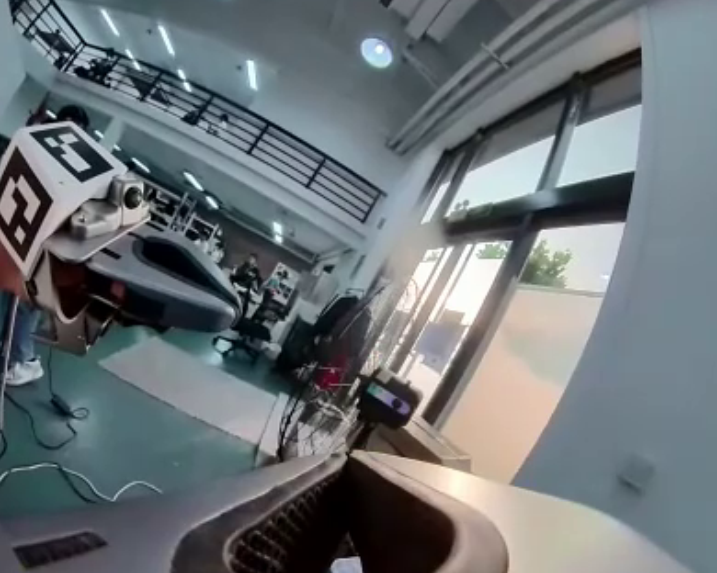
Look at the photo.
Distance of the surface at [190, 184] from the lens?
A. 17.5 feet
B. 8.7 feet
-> A
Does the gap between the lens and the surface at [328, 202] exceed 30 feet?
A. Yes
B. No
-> B
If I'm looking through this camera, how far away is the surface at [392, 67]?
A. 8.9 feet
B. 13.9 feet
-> B
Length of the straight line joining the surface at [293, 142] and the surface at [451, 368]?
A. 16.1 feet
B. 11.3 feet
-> A
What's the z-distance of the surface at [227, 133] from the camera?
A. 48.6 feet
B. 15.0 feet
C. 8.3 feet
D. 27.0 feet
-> B
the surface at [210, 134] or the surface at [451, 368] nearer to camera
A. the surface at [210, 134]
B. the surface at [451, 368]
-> B
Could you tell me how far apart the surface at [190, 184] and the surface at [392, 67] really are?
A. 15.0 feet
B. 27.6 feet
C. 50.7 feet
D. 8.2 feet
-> A
